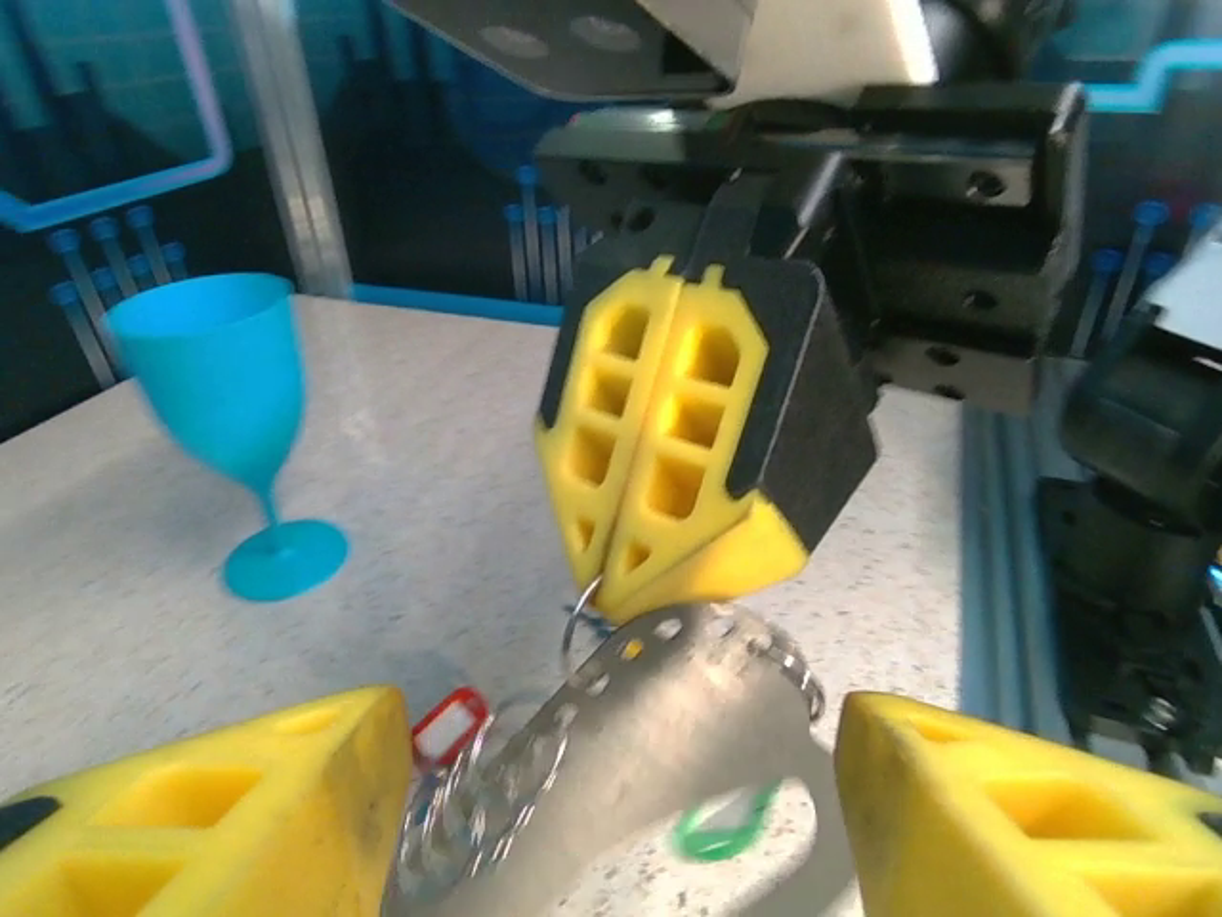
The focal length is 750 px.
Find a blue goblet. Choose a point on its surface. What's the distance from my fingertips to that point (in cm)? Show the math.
Where the fingertips would meet: at (621, 730), depth: about 9.3 cm
Blue goblet: at (210, 352), depth: about 34.0 cm
Forward = object depth - fingertip depth = 34.0 - 9.3 = 24.7 cm
Right of the fingertips: about -18.5 cm
Down from the fingertips: about -8.3 cm
Straight-line distance = sqrt(forward^2 + right^2 + down^2) = sqrt(24.7^2 + (-18.5)^2 + (-8.3)^2) = 32.0 cm
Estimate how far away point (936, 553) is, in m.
0.439
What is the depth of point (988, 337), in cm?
14.2
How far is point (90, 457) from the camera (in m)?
0.561
